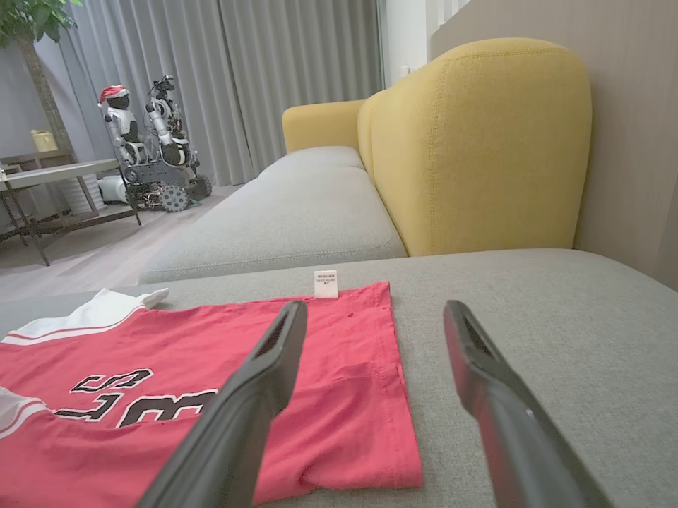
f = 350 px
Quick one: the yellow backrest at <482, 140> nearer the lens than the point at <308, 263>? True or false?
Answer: true
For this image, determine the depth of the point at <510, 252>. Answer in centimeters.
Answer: roughly 53.8 centimeters
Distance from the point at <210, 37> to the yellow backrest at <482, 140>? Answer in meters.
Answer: roughly 3.647 meters
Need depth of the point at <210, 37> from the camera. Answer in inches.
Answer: roughly 134.7 inches
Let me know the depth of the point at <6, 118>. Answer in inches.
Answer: roughly 111.0 inches
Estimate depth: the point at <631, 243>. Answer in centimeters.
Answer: roughly 51.8 centimeters
